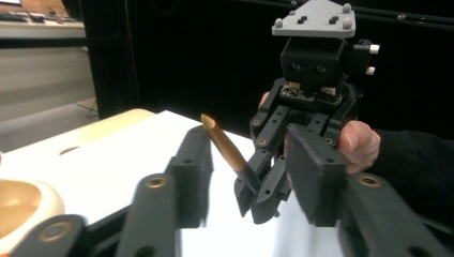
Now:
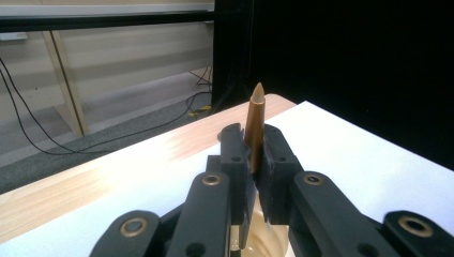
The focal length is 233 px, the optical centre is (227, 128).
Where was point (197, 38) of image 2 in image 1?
[76, 67]
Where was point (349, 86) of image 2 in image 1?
[227, 98]
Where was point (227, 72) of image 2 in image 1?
[114, 98]
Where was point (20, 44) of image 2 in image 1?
out of view
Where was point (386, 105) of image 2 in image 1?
[257, 111]
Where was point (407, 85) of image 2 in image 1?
[267, 92]
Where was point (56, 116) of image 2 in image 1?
out of view
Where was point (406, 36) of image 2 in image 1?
[257, 54]
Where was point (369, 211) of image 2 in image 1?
hidden
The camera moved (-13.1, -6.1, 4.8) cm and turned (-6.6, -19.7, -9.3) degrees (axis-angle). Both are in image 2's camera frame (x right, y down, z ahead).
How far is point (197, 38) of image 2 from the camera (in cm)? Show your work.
In image 1: (76, 67)
Lens distortion: small
With the camera's turn undone = (76, 67) rotated by (6.6, 19.7, 9.3) degrees = (180, 32)
Parallax in x = 180 - 197 = -17 px
Pixels from centre = 180 - 227 = -47 px
Depth = (focal length * move right - pixels from centre * move ahead) / parallax = (233 * (-13.1) - (-47) * 4.8) / (-17) = (-3052.3 - (-225.6)) / (-17) = -2826.7 / (-17) = 166.3 cm
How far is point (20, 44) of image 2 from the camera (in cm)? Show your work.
In image 1: out of view, so can't triangulate
Depth ≈ 97.2 cm
